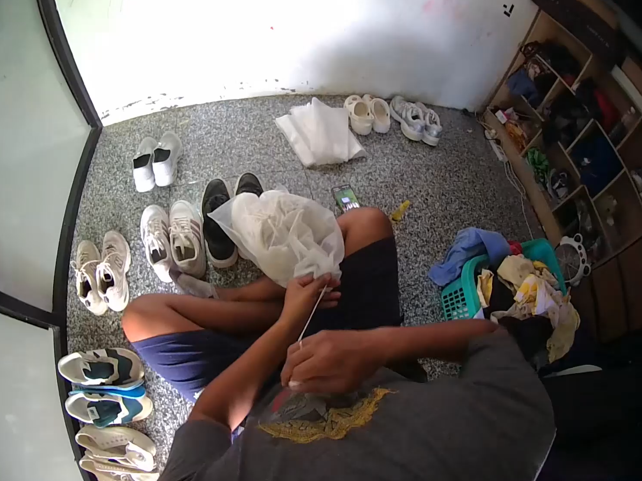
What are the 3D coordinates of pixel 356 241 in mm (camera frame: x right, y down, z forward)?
(85, 2, 628)

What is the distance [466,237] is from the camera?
0.711 meters

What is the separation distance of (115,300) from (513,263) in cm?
114.8

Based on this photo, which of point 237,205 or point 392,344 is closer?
point 392,344

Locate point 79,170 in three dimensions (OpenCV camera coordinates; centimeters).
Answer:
(-98.0, -29.2, 72.1)

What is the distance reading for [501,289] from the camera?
2.099ft

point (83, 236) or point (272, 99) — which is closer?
point (83, 236)

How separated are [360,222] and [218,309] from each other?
378mm

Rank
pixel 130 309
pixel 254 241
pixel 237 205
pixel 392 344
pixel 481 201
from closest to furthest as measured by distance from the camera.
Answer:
pixel 392 344, pixel 130 309, pixel 254 241, pixel 237 205, pixel 481 201

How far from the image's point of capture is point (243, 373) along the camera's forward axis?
38.3 centimetres

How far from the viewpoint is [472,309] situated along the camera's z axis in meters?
0.609

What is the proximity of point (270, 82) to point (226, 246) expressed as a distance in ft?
2.736

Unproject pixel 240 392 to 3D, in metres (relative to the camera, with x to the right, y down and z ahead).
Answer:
(-0.128, 0.254, 0.374)

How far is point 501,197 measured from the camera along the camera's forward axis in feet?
3.779

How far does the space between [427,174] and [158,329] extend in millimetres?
1131

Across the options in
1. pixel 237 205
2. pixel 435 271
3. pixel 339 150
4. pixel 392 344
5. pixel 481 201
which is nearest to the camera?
pixel 392 344

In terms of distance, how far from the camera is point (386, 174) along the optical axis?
103.3cm

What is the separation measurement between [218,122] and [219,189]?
0.441m

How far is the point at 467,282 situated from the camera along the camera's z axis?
641 millimetres

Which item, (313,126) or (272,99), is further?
(272,99)

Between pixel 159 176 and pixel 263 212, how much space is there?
18.03 inches

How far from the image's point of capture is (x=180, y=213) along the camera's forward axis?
2.425 feet

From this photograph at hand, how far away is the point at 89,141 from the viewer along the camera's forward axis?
0.790 metres
